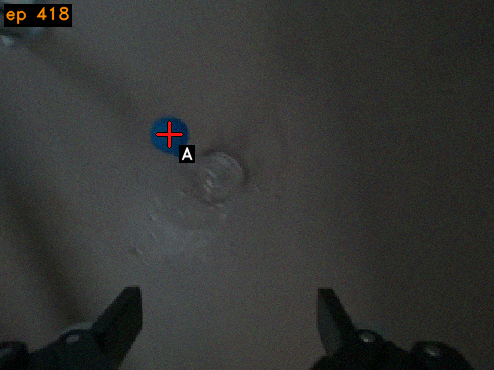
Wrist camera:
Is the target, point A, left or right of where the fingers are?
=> Left
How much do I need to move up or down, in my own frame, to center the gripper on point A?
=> Up 87 millimeters
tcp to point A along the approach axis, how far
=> 117 millimeters
